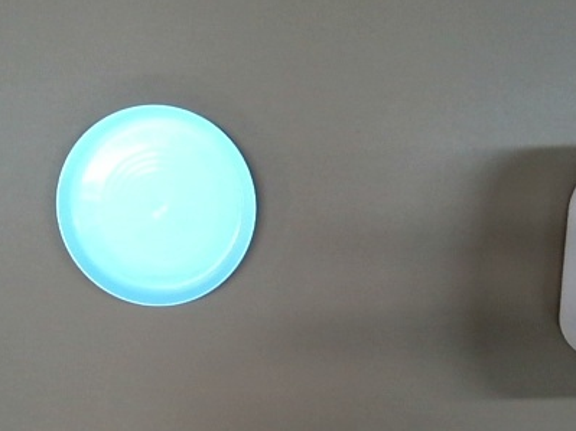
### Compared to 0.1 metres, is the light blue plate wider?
yes

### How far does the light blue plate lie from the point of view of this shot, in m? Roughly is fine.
0.53 metres

